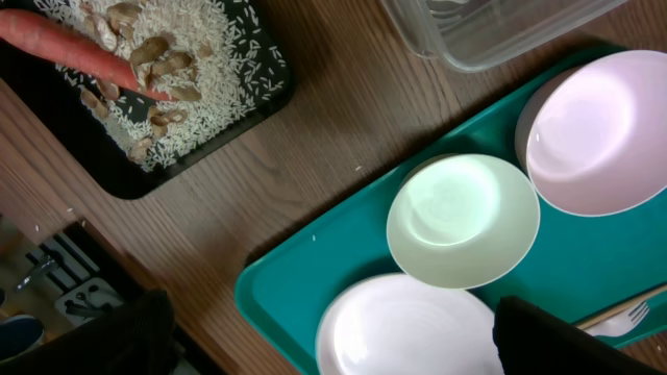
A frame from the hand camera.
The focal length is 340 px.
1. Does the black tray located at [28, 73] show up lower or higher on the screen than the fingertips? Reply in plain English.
The black tray located at [28, 73] is higher in the camera image.
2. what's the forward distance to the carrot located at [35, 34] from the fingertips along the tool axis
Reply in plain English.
Roughly 201 millimeters ahead of the tips.
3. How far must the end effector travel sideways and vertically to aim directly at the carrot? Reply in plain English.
Needs 221 millimeters to the left and 65 millimeters up to point at the carrot.
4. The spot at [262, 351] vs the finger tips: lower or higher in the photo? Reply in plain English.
In the photo, the spot at [262, 351] appears lower than the finger tips.
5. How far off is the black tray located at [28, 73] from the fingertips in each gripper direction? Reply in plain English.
248 millimeters to the left, 36 millimeters up and 214 millimeters forward from the fingertips.
